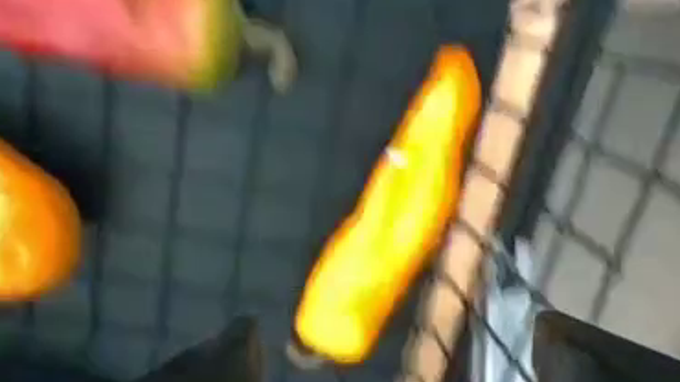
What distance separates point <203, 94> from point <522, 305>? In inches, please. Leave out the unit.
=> 6.3
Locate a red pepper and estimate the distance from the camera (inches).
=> <41, 0>, 7.7 in
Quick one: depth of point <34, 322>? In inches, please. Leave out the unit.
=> 10.1
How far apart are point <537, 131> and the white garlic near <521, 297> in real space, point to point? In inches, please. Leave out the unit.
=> No white garlic visible
